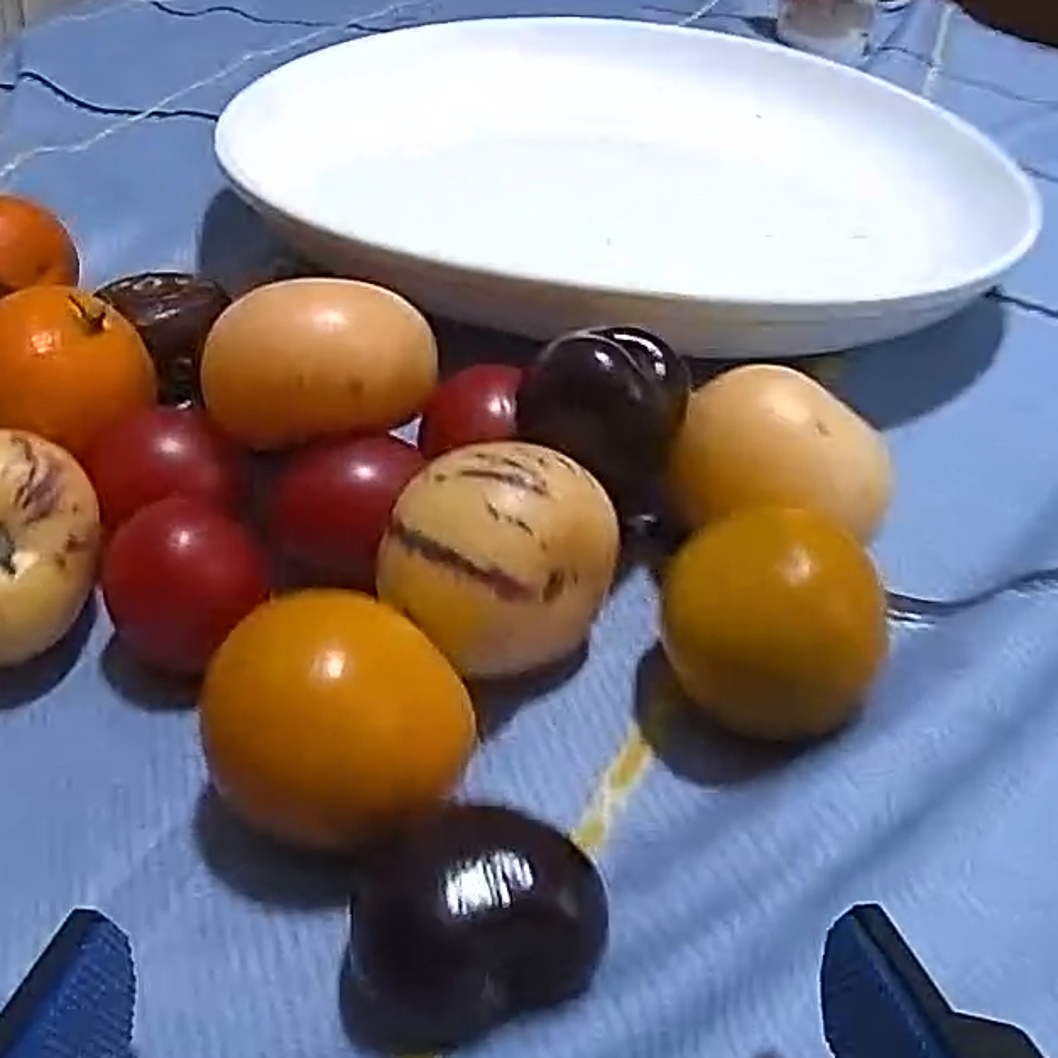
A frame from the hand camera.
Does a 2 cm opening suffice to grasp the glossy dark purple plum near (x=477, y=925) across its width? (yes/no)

no

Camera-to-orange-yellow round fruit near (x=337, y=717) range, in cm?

13.6 cm

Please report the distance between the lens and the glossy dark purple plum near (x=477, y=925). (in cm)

12.1 cm

